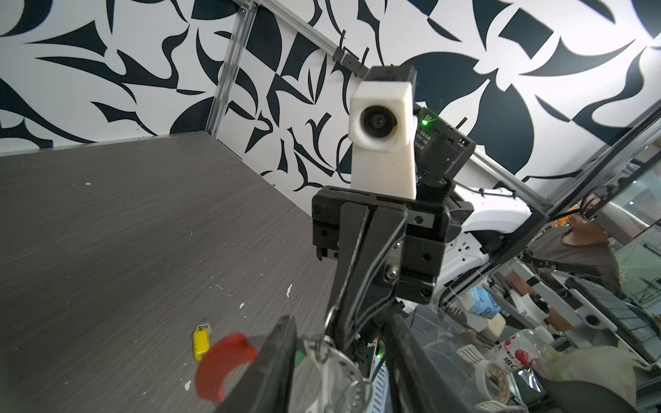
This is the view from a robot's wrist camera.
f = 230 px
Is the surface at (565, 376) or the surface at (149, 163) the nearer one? surface at (149, 163)
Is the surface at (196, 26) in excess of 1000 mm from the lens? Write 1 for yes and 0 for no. 0
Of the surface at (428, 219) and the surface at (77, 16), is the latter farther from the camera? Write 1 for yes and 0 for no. 1
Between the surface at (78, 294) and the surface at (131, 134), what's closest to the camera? surface at (78, 294)
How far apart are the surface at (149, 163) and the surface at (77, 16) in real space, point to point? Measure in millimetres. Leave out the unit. 283
